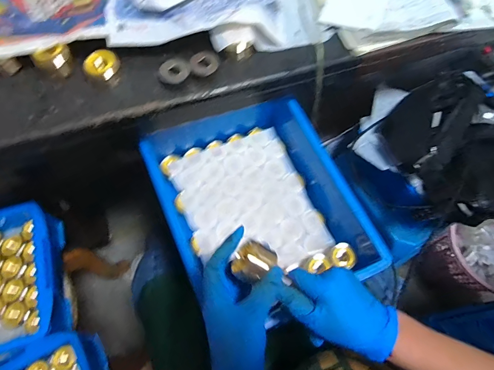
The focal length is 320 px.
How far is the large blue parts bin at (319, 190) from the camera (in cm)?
51.3
